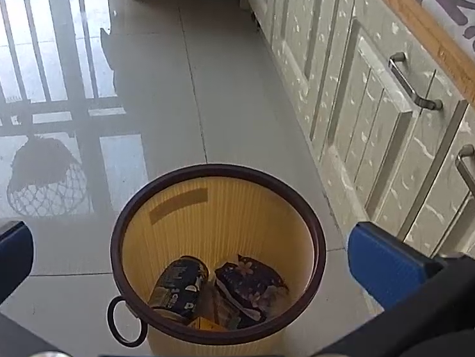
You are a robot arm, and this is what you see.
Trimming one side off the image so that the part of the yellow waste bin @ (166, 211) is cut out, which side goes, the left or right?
left

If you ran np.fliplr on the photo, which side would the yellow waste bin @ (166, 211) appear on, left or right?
right

